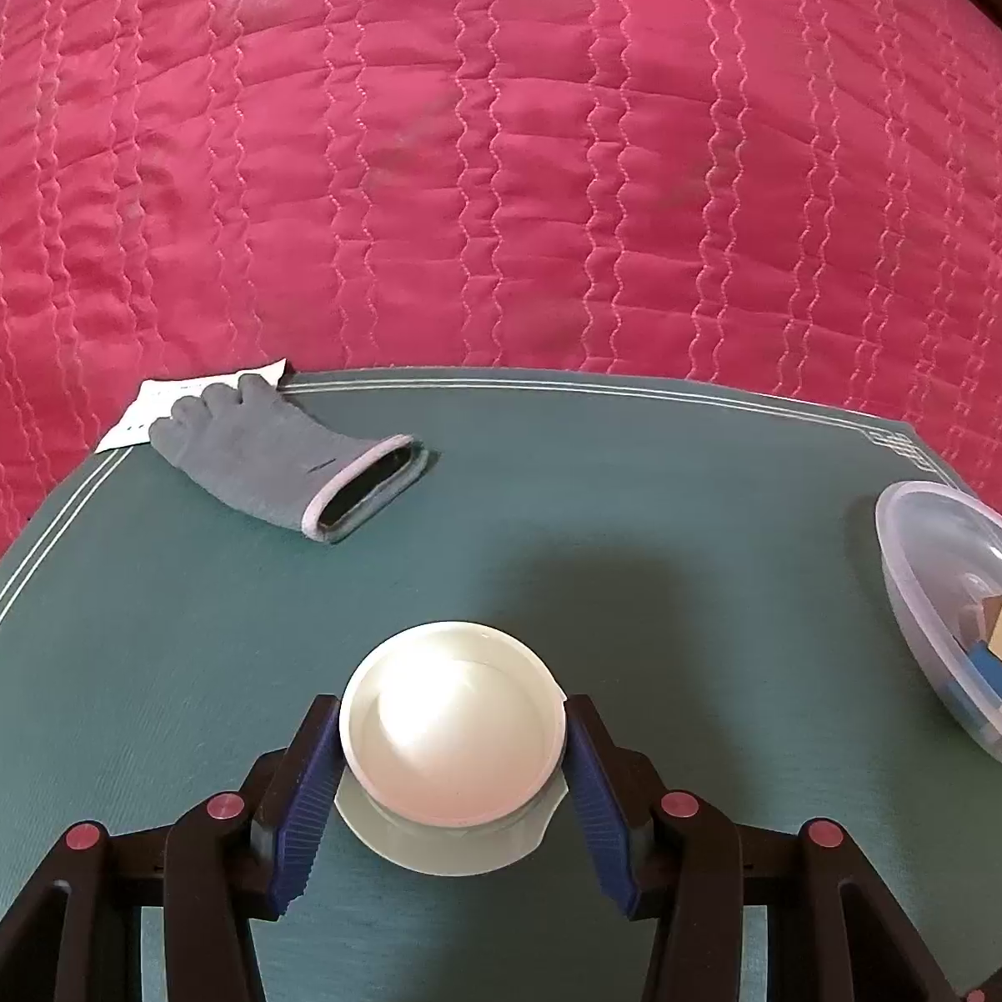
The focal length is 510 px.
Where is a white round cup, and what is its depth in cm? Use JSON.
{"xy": [450, 720], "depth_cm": 10.8}
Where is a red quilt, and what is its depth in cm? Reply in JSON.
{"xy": [496, 195], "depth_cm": 31.0}
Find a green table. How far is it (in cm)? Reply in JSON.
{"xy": [621, 528], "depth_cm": 24.2}
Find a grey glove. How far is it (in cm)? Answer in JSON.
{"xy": [288, 462], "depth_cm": 26.1}
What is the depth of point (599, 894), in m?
0.122
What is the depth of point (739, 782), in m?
0.144
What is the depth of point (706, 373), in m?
0.393
